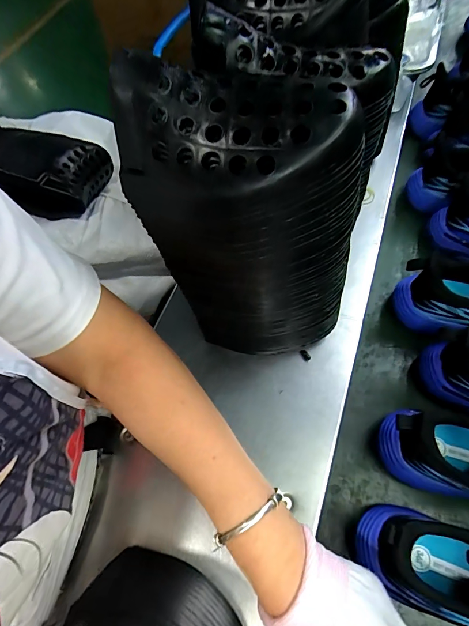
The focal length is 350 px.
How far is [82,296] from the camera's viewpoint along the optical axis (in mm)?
240

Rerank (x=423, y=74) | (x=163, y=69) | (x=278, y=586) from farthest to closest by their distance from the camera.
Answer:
1. (x=423, y=74)
2. (x=278, y=586)
3. (x=163, y=69)

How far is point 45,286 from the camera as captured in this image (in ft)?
0.695

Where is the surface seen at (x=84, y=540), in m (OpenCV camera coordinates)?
(-0.141, 0.214, 0.328)

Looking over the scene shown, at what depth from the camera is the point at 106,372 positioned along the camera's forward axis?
10.33 inches

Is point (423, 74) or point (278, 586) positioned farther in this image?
point (423, 74)

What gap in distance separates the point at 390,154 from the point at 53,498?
69.6cm

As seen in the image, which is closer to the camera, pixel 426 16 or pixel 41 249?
pixel 41 249

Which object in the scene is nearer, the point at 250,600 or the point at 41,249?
the point at 41,249

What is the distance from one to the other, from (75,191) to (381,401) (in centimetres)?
48.3

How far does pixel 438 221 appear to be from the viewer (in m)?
0.488

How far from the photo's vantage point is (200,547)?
0.322 m

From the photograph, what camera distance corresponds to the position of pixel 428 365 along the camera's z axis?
1.259 feet

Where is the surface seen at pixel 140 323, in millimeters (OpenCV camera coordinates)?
(-76, 9, 284)

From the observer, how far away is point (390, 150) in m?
0.615

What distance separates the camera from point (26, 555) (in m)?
0.218

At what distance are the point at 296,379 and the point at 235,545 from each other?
0.619 feet

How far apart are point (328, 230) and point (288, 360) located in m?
0.199

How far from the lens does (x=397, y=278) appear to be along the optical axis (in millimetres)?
470

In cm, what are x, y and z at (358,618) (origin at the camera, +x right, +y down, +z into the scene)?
(7.9, 19.6, 22.4)

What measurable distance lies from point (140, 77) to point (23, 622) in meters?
0.391

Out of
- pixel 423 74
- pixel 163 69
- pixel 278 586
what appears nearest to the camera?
pixel 163 69

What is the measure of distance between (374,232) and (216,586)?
457mm
